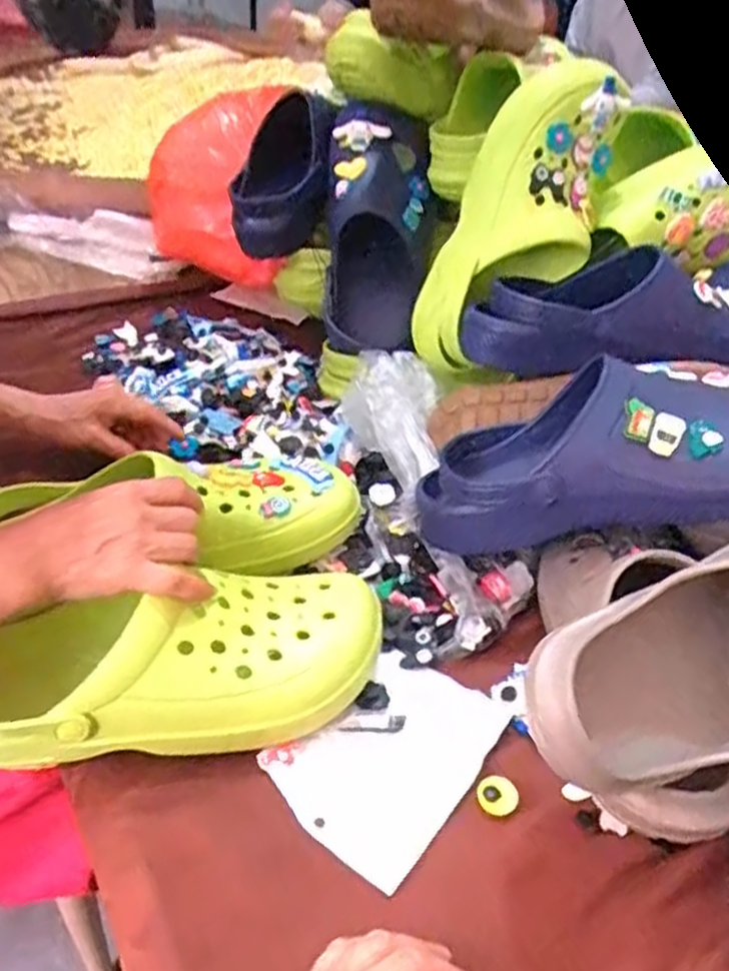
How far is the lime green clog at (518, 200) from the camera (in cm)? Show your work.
Endpoints: (596, 59), (464, 379)
Real span ≈ 30.2 cm
Span in the image = √((596 - 464)² + (379 - 59)²) = 346 px
Focal length ≈ 760 px
Depth = focal length · real span / span in the image = 760 · 30.2 / 346 = 66.3 cm
